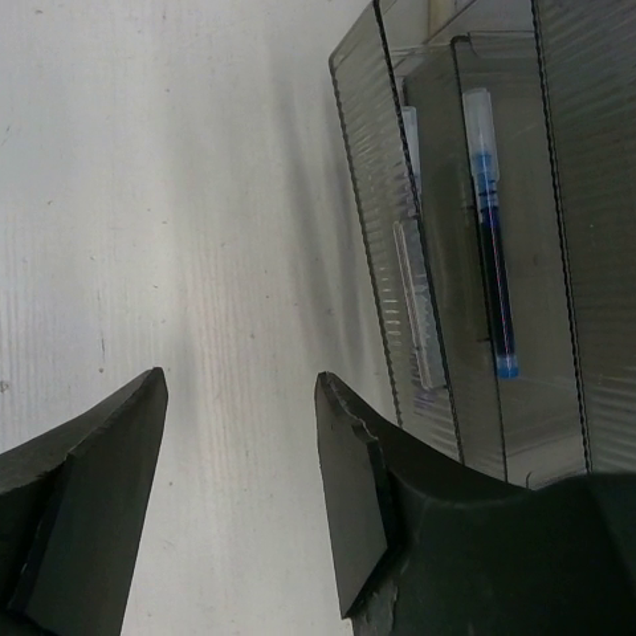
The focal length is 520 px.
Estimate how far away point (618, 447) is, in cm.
21.4
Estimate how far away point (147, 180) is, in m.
0.275
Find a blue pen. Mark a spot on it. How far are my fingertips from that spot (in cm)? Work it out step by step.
Where the fingertips would meet: at (239, 383), depth ≈ 14.9 cm
Blue pen: at (477, 100), depth ≈ 25.5 cm
Ahead = object depth − fingertip depth = 25.5 − 14.9 = 10.6 cm
Right of the fingertips ≈ 11.4 cm
Down from the fingertips ≈ -12.9 cm
Straight-line distance = √(ahead² + right² + down²) = √(10.6² + 11.4² + (-12.9)²) = 20.2 cm
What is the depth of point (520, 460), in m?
0.268
